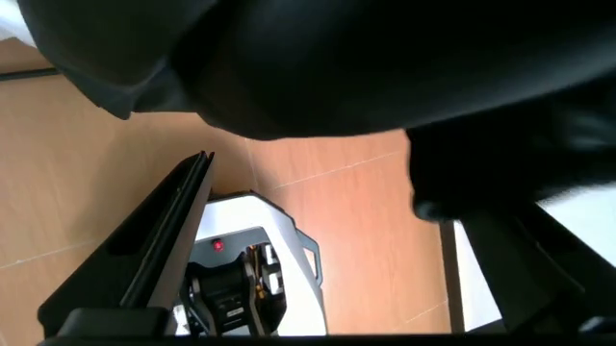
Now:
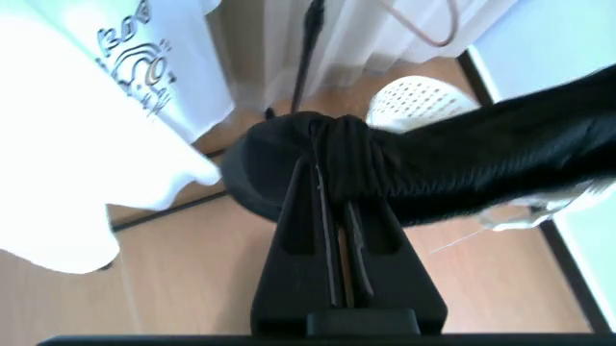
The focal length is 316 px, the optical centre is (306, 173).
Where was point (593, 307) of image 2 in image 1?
[449, 236]
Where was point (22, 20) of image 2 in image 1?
out of view
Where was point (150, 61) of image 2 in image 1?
out of view
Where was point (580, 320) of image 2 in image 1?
[436, 245]
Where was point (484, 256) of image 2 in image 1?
[376, 185]
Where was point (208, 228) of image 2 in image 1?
[57, 113]
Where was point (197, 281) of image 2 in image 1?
[40, 179]
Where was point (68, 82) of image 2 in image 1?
out of view
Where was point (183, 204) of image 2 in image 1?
[15, 74]
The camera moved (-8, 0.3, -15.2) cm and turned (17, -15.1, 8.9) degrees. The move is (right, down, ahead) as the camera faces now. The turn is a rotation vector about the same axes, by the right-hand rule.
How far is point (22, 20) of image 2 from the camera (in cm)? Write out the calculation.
In image 1: out of view, so can't triangulate
Estimated depth ≈ 27.3 cm
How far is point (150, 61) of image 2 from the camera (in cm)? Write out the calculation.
In image 1: out of view, so can't triangulate
Estimated depth ≈ 52.1 cm
